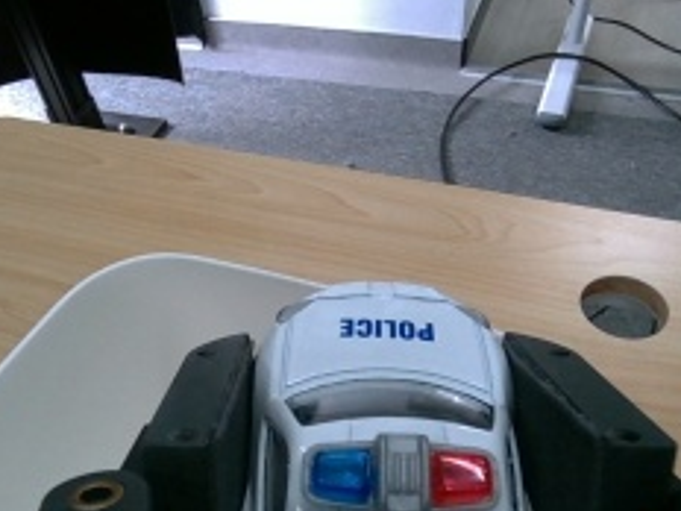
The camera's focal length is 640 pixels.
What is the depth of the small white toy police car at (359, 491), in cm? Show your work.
Physical span ≈ 3.6 cm
Edges: (248, 491), (521, 491)
Span in pixels = 521 − 248 = 273 px
Depth = focal length × physical span / span in pixels = 640 × 3.6 / 273 = 8.4 cm
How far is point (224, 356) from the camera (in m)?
0.096
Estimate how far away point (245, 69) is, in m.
1.822
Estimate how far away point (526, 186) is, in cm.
140.1
